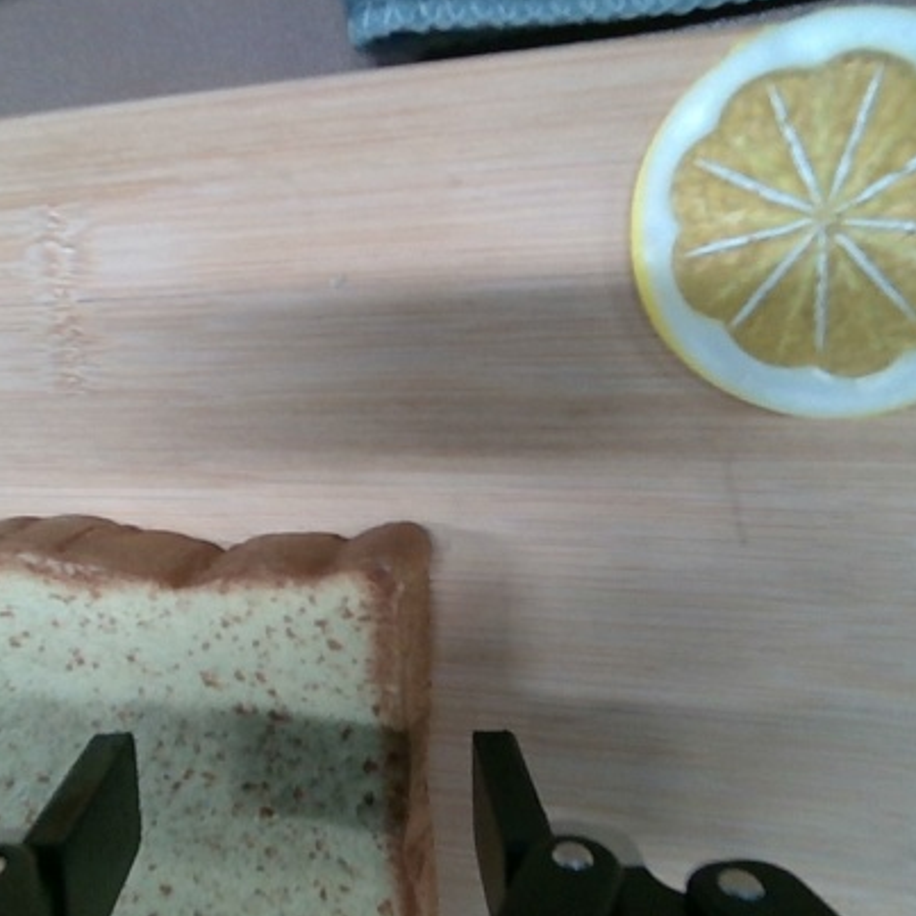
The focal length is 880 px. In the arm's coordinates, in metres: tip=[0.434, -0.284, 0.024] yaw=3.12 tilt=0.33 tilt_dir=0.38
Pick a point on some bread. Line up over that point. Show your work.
Bread: pixel (262, 664)
Going straight down, the gripper lands at: (304, 767)
Gap right in the image ~ -0.007 m
Gap up in the image ~ 0.021 m
Image right, in the arm's axes = (cos(yaw), sin(yaw)) = (cos(3.12), sin(3.12)) = (-1.000, 0.022)
Image up, in the arm's axes = (-sin(yaw), cos(yaw)) = (-0.022, -1.000)
Move = gap right * image right + gap up * image up = -0.007 * (-1.000, 0.022) + 0.021 * (-0.022, -1.000) = (0.007, -0.021) m
Target = tip + move = (0.434, -0.284) + (0.007, -0.021) = (0.441, -0.305) m
Distance to move = sqrt(0.007**2 + (-0.021)**2) = 0.022 m
Already lined up (within 0.02 m)? 0.022 >= 0.02, so no
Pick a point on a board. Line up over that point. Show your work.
Board: pixel (319, 305)
Going straight down, the gripper lands at: (304, 767)
Gap right in the image ~ 0.000 m
Gap up in the image ~ 0.084 m
Image right, in the arm's axes = (cos(yaw), sin(yaw)) = (cos(3.12), sin(3.12)) = (-1.000, 0.022)
Image up, in the arm's axes = (-sin(yaw), cos(yaw)) = (-0.022, -1.000)
Move = gap right * image right + gap up * image up = 0.000 * (-1.000, 0.022) + 0.084 * (-0.022, -1.000) = (-0.002, -0.084) m
Target = tip + move = (0.434, -0.284) + (-0.002, -0.084) = (0.432, -0.368) m
Distance to move = sqrt((-0.002)**2 + (-0.084)**2) = 0.084 m
Already lined up (within 0.02 m)? 0.084 >= 0.02, so no
